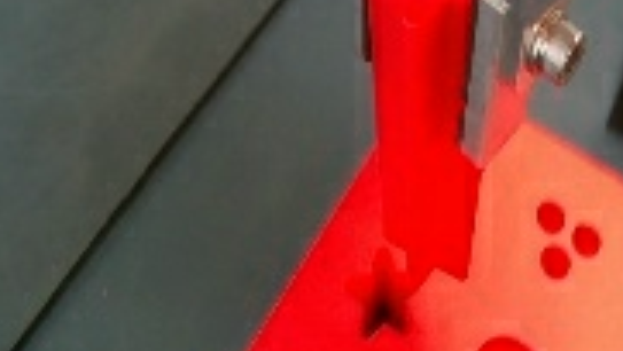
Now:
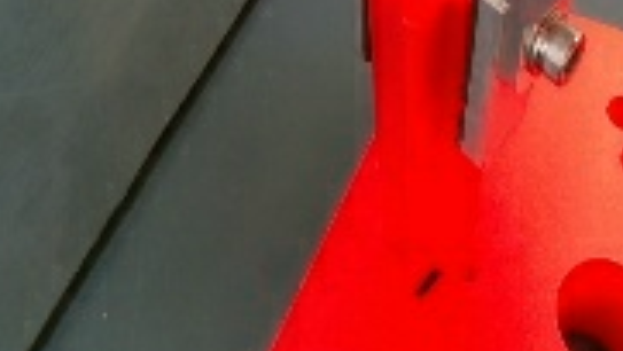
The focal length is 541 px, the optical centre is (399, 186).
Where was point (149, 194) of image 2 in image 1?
[151, 193]
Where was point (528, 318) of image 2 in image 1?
out of view
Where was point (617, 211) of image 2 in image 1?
[531, 300]
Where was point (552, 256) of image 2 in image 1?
[473, 327]
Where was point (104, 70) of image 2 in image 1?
[123, 80]
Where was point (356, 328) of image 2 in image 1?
out of view
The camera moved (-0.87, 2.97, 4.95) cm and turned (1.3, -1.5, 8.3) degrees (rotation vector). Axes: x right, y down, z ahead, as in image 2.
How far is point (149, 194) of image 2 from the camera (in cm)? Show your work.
Match in image 1: (151, 193)
Lens distortion: small
Corrected for the turn = (151, 193) rotated by (-1.3, 1.5, -8.3) degrees = (172, 239)
Parallax in y = 239 - 194 = 45 px
Pixels from centre = 239 - 186 = 53 px
Depth = (focal length * move down - pixels from centre * move ahead) / parallax = (541 * 2.97 - 53 * 4.95) / 45 = (1606.77 - 262.35) / 45 = 1344.42 / 45 = 29.9 cm
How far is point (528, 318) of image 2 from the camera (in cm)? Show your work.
Match in image 1: out of view, so can't triangulate
Depth ~ 19.4 cm
